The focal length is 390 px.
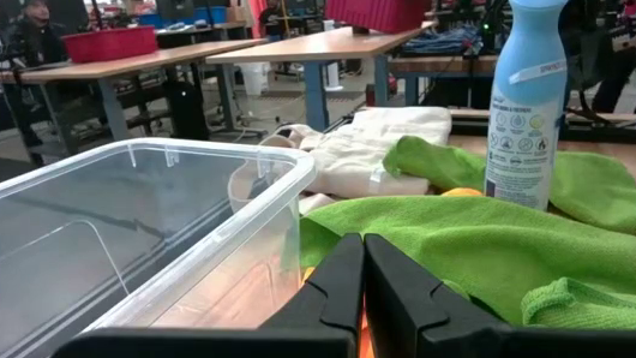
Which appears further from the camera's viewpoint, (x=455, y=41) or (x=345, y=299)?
(x=455, y=41)

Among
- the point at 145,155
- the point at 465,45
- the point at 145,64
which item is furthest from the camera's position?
the point at 145,64

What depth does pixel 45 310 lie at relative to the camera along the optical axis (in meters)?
0.292

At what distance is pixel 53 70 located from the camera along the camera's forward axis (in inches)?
119.86

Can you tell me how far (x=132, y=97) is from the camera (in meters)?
3.516

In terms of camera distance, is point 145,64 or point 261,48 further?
point 145,64

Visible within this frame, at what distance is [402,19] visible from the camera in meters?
2.237

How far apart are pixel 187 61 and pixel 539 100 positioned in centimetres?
324.5

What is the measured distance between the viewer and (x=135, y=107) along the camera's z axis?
373.7cm

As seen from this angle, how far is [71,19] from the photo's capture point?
3.655 m

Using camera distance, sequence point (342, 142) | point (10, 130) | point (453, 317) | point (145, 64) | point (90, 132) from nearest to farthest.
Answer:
point (453, 317), point (342, 142), point (145, 64), point (90, 132), point (10, 130)

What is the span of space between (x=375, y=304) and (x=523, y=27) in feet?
1.020

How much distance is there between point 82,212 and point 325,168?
265mm

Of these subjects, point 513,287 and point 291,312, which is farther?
point 513,287

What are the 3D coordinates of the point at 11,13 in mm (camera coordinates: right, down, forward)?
(-2646, -1425, 3437)

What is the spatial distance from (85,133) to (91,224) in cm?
381.7

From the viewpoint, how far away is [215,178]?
0.982 ft

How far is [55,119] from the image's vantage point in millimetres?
3334

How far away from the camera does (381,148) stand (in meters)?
0.572

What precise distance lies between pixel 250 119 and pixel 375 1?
271.3cm

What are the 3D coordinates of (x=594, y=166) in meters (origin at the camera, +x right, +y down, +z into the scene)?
(0.308, -0.014, 0.419)

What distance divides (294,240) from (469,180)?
0.263m

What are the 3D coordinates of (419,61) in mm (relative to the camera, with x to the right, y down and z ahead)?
(495, -569, 1884)
